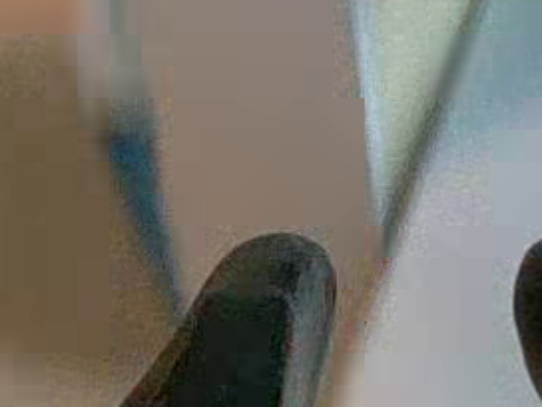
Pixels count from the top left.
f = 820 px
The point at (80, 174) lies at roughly 0.377 m from the camera.
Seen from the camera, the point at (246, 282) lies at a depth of 0.083 m.
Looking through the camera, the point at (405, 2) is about 0.342 m away.
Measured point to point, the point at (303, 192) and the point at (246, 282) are 0.255 m apart.
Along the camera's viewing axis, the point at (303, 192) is 0.337 m out.
